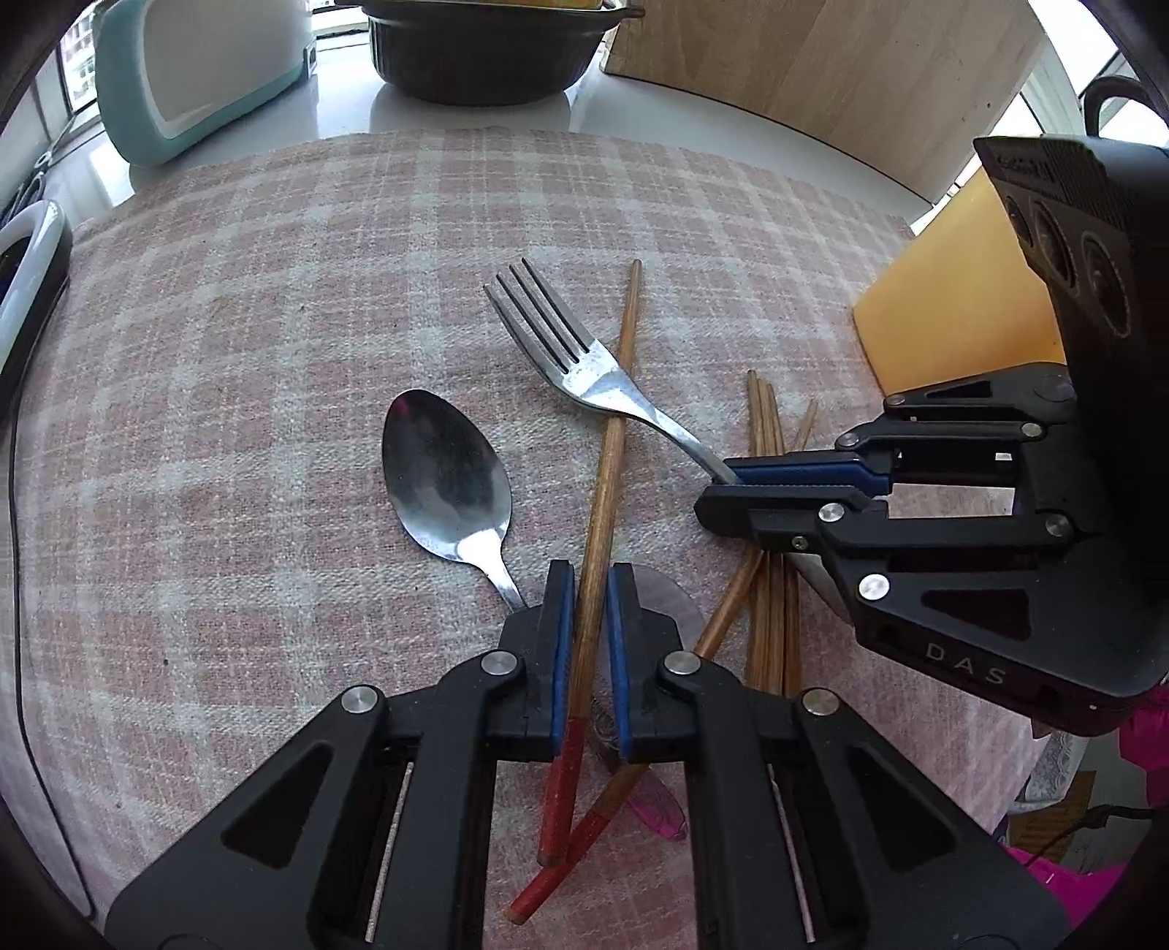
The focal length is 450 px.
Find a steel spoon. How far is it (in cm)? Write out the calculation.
Pixel: (448, 486)
Edge pixels: (394, 509), (510, 493)
Size in pixels = √((510 - 394)² + (509 - 493)²) = 117 px
Physical size ≈ 3.5 cm
Distance = focal length × physical size / size in pixels = 450 × 3.5 / 117 = 13.5 cm
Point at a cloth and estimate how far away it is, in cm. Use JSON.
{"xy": [221, 565], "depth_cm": 10.1}
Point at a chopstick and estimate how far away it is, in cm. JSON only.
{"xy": [590, 595], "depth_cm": 12.2}
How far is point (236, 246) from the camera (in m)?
0.134
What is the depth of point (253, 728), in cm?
8.8
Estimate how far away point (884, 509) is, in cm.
10.0
